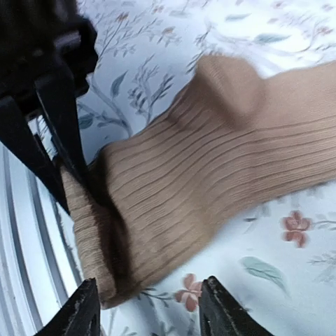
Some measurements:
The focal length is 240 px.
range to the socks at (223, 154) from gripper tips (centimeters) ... 7.8
